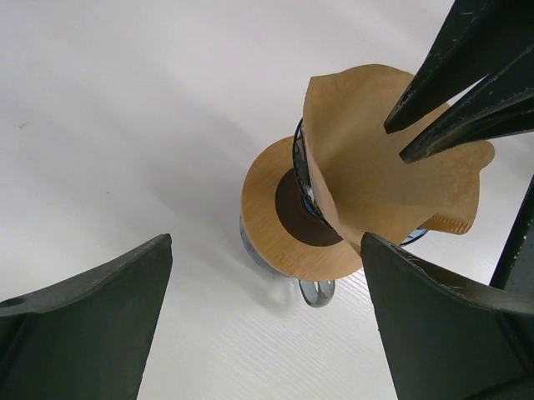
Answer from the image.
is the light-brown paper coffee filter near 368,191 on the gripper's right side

Yes

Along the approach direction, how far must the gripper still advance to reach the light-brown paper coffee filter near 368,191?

0.050m

